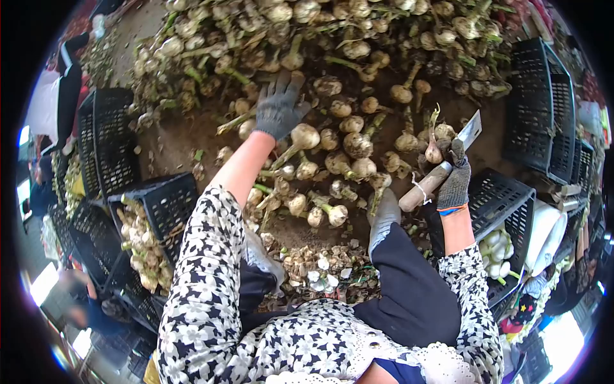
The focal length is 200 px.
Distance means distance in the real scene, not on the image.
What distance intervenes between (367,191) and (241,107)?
0.396 metres

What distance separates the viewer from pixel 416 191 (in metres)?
0.303

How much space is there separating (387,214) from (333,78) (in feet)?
1.224

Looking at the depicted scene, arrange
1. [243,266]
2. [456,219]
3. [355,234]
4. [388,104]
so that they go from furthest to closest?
[355,234]
[243,266]
[388,104]
[456,219]

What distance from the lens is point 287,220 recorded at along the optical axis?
22.96 inches

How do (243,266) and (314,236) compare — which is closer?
(243,266)

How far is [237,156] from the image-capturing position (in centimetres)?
28.5

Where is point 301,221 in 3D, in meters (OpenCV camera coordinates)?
(-0.056, 0.082, 0.583)

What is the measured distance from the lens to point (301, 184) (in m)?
0.538

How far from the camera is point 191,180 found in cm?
54.7

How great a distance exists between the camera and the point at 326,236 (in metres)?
0.587

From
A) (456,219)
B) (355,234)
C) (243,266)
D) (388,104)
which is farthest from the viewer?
(355,234)

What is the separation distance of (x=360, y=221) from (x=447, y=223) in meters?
0.292

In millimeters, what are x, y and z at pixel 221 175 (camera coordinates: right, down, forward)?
(-144, -26, 259)

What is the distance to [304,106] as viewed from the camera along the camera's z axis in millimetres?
368

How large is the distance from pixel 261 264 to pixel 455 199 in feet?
1.743

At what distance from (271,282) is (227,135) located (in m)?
0.458

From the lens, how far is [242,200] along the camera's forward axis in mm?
266

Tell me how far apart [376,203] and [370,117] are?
0.727 ft

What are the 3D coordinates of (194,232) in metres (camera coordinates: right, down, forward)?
(-0.150, 0.046, 0.196)

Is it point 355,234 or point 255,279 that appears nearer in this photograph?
point 255,279

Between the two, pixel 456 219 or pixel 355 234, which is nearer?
pixel 456 219

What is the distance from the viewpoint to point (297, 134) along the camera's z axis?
421mm
